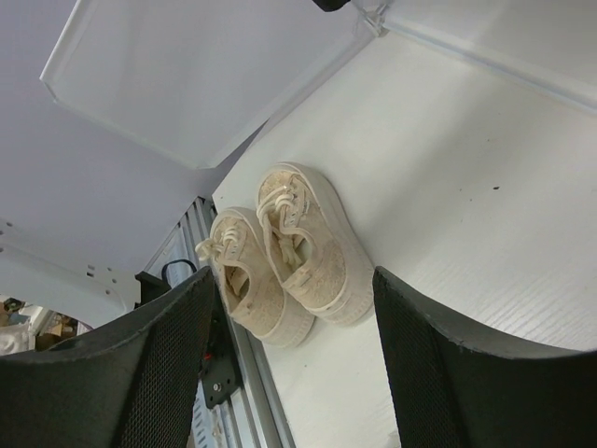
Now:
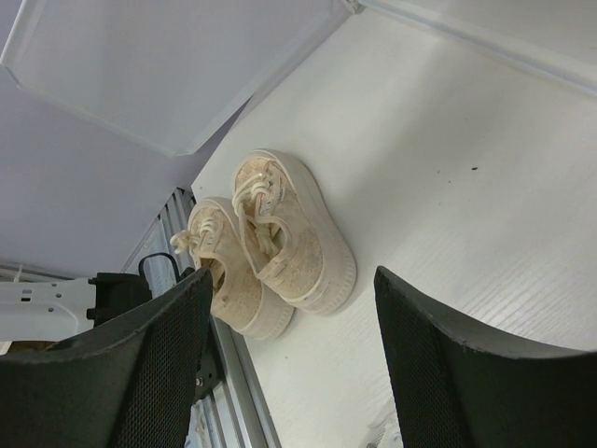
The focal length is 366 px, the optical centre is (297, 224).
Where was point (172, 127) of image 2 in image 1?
[197, 138]
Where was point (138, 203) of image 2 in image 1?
[160, 211]
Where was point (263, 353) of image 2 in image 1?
[283, 360]
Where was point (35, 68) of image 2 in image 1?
[75, 81]
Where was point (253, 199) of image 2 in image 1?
[277, 210]
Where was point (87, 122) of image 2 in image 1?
[117, 132]
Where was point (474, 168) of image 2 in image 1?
[495, 187]
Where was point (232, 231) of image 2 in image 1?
[255, 241]
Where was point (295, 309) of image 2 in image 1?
[315, 318]
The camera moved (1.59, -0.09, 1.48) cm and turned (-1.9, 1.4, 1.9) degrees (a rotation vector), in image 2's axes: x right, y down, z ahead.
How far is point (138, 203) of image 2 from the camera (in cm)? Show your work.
In image 1: (160, 211)
Lens distortion: small
With the camera's turn undone = (160, 211) rotated by (1.9, -1.4, -1.9) degrees = (149, 203)
Disparity in x = 149 - 138 = 11 px
Pixels from centre = 149 - 297 = -148 px
Depth = (focal length × move right - pixels from centre × move ahead) / disparity = (366 × 1.59 - (-148) × 1.48) / 11 = (581.94 - (-219.04)) / 11 = 800.98 / 11 = 72.8 cm
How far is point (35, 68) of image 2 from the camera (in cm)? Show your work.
In image 1: (75, 81)
Lens distortion: small
With the camera's turn undone = (75, 81) rotated by (1.9, -1.4, -1.9) degrees = (54, 72)
Disparity in x = 54 - 35 = 19 px
Pixels from centre = 54 - 297 = -243 px
Depth = (focal length × move right - pixels from centre × move ahead) / disparity = (366 × 1.59 - (-243) × 1.48) / 19 = (581.94 - (-359.64)) / 19 = 941.58 / 19 = 49.6 cm
